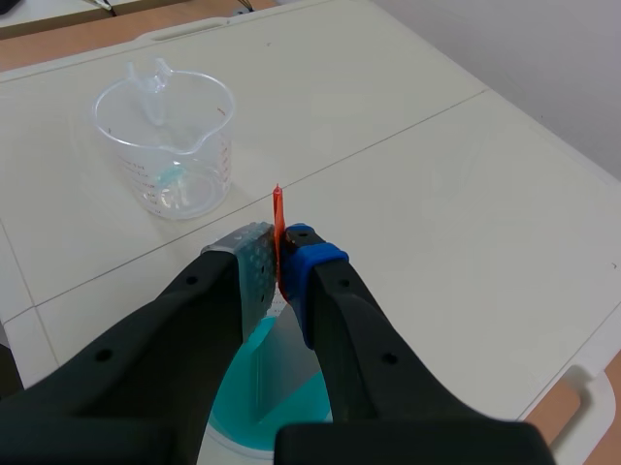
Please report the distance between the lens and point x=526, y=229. 364 millimeters.
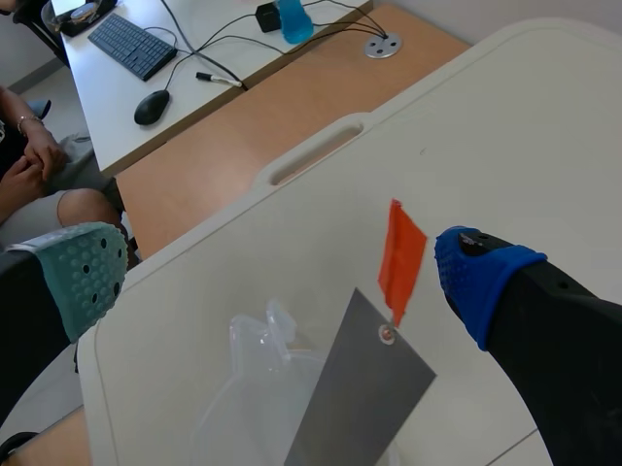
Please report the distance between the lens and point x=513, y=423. 217 millimeters.
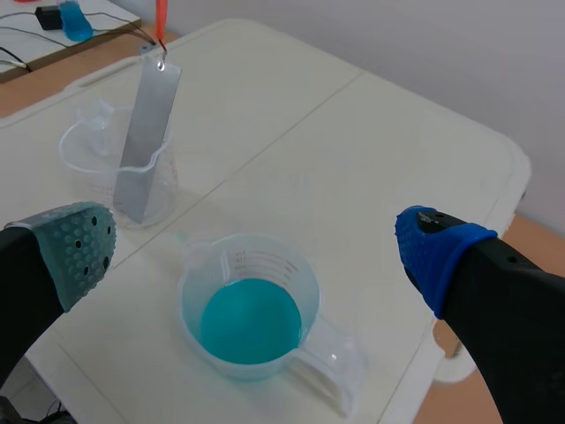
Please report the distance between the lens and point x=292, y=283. 272 millimeters.
